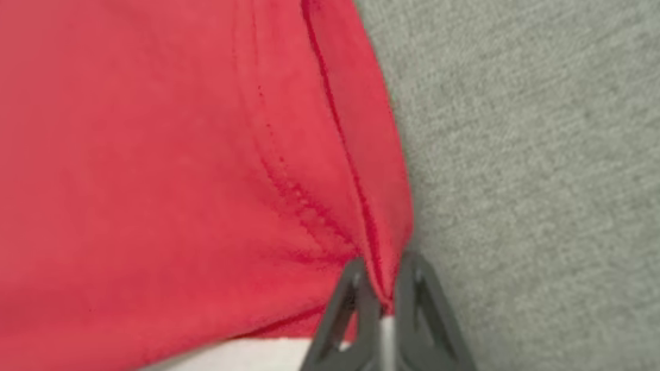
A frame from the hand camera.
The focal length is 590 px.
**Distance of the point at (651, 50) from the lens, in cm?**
10.3

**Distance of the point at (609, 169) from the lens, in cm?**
9.7

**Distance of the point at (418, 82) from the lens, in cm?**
12.3

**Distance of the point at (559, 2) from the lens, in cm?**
11.6

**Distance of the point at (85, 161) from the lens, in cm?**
14.8

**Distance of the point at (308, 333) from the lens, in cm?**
10.5

